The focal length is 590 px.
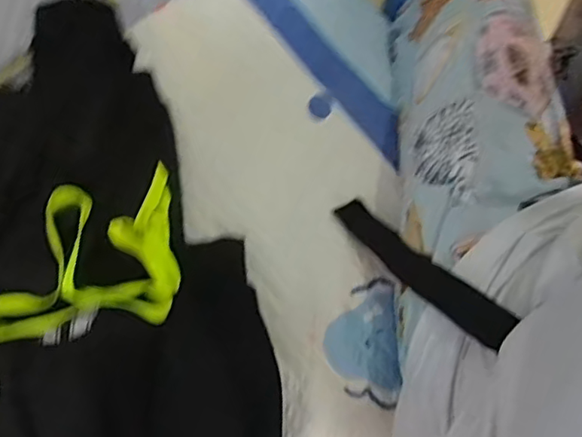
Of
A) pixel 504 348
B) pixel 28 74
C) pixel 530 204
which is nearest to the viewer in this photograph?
pixel 504 348

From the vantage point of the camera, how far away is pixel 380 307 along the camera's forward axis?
0.62 meters

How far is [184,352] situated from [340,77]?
0.35m

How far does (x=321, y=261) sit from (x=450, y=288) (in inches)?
7.60

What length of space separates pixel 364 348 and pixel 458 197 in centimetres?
20.3

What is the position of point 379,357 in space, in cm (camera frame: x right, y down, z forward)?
(9.1, 14.2, 60.6)

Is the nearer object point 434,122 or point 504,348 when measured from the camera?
point 504,348

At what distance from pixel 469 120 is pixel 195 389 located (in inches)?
14.58

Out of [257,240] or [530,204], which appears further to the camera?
[257,240]

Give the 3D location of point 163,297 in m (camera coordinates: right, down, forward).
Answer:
(-0.123, 0.076, 0.560)

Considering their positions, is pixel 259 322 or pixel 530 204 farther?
pixel 259 322

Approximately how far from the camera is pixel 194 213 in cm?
64.3

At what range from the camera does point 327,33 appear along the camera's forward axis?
67.2 cm

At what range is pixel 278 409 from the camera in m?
0.61

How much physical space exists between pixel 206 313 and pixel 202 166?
162 millimetres

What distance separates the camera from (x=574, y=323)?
1.007 ft

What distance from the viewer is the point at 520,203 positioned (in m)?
0.50

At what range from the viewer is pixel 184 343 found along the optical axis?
608 millimetres

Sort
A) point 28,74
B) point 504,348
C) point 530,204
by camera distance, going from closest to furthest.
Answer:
point 504,348 → point 530,204 → point 28,74

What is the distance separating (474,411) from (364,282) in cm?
22.6

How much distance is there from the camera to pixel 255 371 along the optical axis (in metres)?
0.62

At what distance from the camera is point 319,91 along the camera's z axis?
0.66m

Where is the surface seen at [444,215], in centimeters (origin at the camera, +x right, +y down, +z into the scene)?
(12.9, -0.3, 49.9)
